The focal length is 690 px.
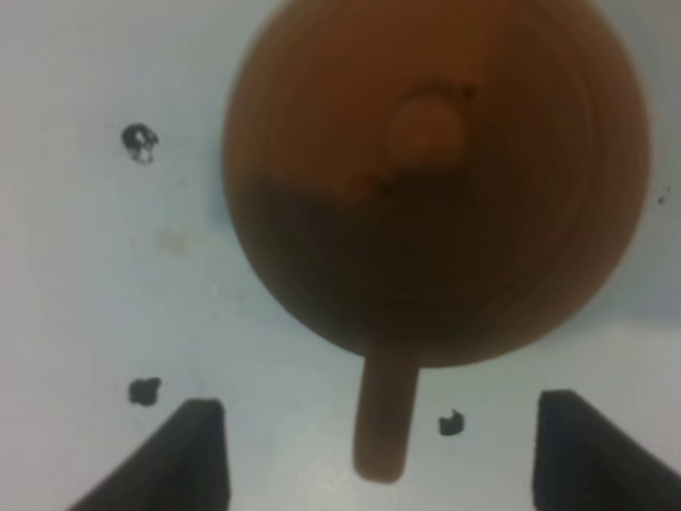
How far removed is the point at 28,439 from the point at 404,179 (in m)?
0.151

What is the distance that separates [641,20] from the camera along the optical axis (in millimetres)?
178

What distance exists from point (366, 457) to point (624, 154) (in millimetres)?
76

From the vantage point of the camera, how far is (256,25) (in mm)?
190

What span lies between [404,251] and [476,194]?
0.016m

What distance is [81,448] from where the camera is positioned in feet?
0.671

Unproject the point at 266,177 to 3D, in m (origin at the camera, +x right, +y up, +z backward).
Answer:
(-0.014, 0.015, -0.128)

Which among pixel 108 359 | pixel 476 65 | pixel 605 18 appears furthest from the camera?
pixel 108 359

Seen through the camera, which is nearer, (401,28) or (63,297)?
(401,28)

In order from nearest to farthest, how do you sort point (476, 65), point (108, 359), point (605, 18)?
1. point (476, 65)
2. point (605, 18)
3. point (108, 359)

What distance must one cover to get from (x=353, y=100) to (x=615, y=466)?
71 millimetres

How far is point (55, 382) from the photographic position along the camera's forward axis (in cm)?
20.4

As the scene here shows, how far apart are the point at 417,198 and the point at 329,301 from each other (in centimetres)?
2.7

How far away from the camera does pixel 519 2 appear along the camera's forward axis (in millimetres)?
121

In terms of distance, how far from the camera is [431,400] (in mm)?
192

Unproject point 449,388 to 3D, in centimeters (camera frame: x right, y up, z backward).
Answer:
(3.0, -3.7, -19.1)

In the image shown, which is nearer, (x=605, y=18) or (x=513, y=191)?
(x=513, y=191)

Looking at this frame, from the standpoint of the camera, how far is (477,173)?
0.391 ft

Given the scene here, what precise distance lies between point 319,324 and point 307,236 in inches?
0.80

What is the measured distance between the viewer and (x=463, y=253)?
12.3 cm

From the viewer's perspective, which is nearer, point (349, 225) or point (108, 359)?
point (349, 225)

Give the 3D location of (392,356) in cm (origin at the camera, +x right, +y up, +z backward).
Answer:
(1.0, -2.0, -13.4)

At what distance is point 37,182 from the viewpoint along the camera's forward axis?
20.0cm
